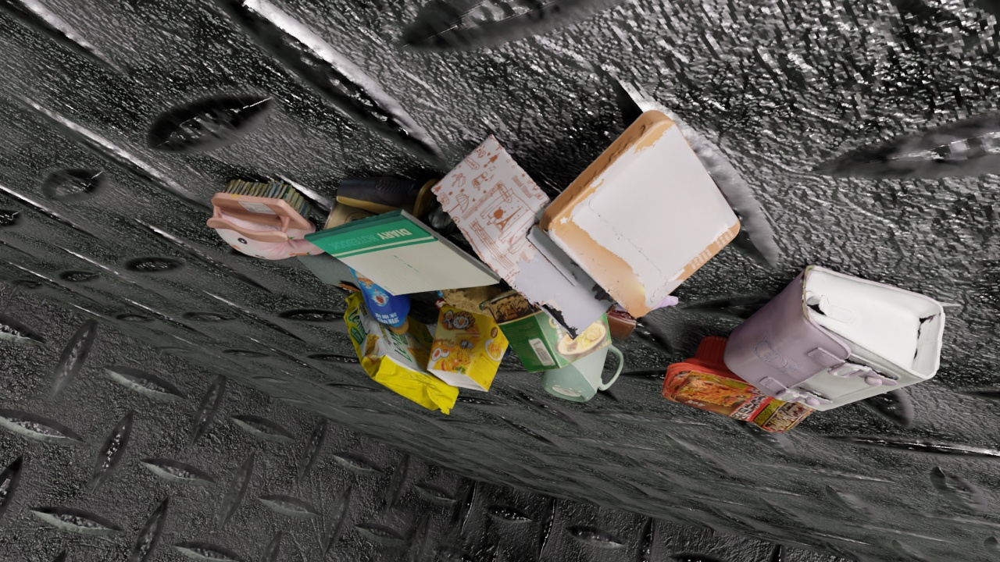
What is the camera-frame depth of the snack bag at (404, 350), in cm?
117.4
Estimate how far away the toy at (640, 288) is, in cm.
82.2
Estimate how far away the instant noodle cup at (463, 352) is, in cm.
109.1
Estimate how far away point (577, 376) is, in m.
0.999
